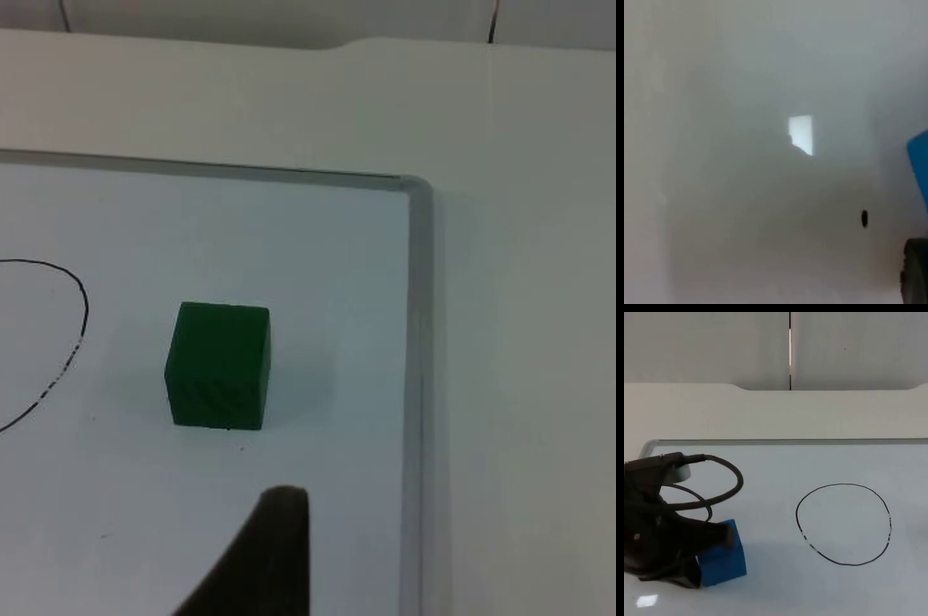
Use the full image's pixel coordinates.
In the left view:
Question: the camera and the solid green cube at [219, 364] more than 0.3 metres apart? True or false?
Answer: true

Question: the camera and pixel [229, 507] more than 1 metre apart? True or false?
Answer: false

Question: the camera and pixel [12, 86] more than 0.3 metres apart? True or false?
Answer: true

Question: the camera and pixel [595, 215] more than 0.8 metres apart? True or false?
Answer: false

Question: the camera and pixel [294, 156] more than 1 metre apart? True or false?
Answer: false

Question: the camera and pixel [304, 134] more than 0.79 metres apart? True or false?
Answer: false

